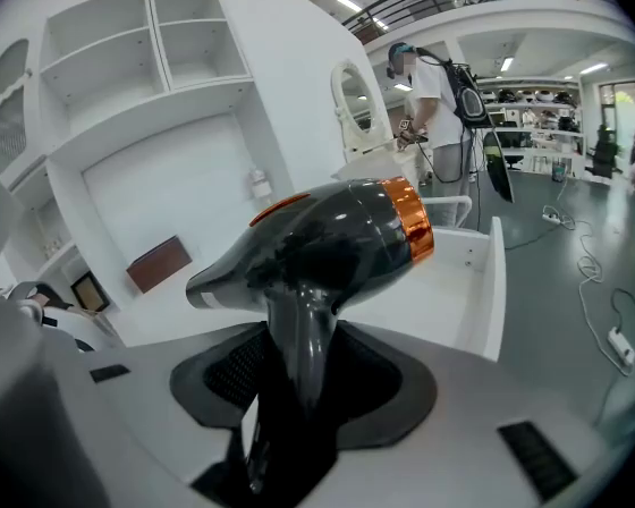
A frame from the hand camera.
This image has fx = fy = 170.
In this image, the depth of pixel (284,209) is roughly 99 mm.
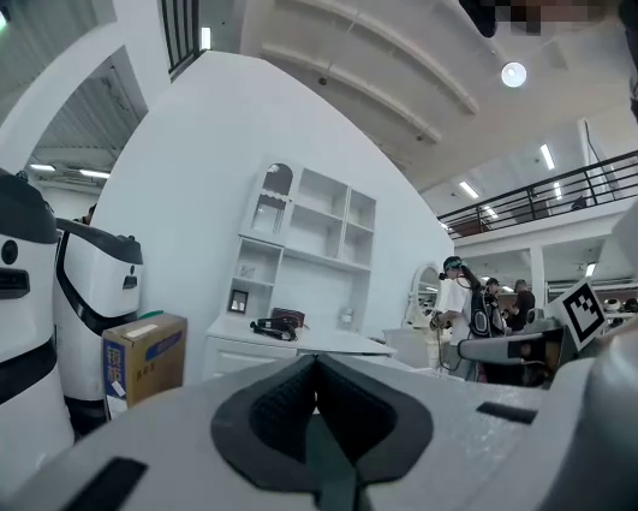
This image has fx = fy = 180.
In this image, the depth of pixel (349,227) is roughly 1472 mm.
